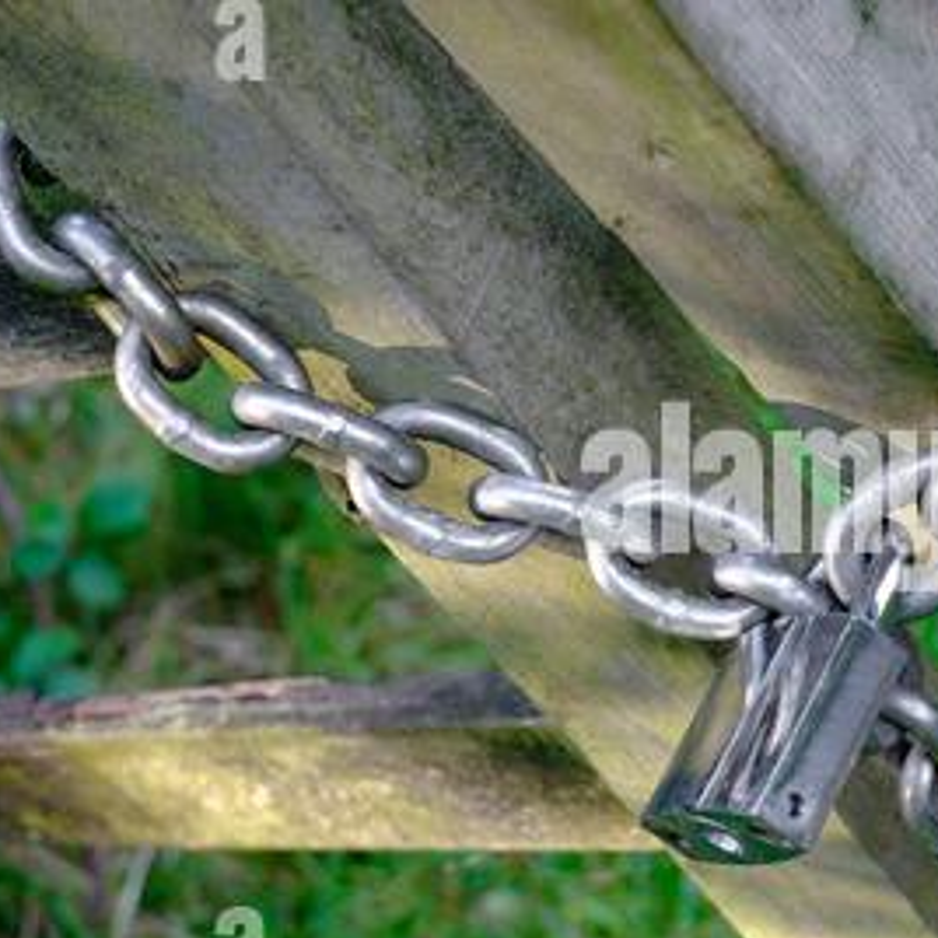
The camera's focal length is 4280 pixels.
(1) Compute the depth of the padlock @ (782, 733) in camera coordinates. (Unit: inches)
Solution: 41.4
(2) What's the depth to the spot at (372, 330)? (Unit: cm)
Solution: 106.6
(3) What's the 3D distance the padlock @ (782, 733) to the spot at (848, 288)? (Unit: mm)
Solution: 114
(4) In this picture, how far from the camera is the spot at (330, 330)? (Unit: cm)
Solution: 107.3
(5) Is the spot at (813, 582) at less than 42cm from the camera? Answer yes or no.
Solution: No.
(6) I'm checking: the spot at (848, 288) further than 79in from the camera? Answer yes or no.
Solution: No.
